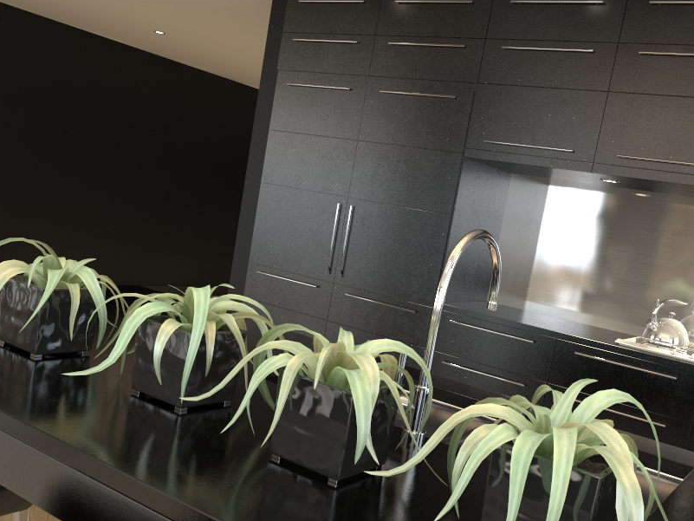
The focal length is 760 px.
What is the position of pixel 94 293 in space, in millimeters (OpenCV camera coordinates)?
(-526, 69, 1601)

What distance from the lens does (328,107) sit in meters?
4.75

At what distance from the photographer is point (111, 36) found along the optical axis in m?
8.04

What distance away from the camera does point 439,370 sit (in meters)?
4.25

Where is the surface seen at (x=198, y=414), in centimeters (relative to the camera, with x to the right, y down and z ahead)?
(-27, 28, 139)

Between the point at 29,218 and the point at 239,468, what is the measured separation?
7.28 metres

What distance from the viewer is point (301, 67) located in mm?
4876

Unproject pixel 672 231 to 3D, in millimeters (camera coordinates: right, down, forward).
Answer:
(1813, -158, 4234)

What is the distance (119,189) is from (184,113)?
126 centimetres

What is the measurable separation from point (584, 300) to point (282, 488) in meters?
3.71

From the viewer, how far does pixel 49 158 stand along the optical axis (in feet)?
25.7

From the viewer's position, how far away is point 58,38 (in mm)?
7688

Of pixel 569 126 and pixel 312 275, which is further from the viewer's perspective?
pixel 312 275

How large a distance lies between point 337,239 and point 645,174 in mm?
1823

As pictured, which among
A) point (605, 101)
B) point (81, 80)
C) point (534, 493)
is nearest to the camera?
point (534, 493)

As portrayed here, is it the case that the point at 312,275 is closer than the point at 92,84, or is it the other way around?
the point at 312,275

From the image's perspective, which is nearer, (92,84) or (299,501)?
(299,501)

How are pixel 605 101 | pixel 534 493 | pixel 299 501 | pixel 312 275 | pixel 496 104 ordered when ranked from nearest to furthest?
pixel 534 493, pixel 299 501, pixel 605 101, pixel 496 104, pixel 312 275

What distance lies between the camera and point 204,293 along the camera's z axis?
1.38 meters

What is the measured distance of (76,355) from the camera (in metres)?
1.67

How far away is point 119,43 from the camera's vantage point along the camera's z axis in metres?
8.26

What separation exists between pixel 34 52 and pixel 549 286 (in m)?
5.54

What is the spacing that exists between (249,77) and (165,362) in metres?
8.16
